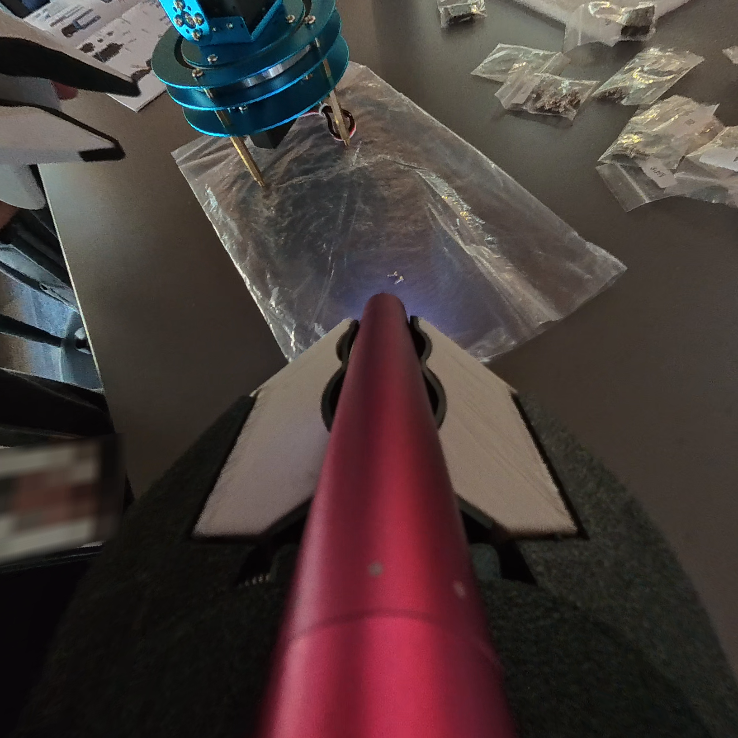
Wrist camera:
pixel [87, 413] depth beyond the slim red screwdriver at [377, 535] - 18 cm
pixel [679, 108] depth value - 20 cm
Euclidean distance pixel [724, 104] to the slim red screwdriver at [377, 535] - 32 cm
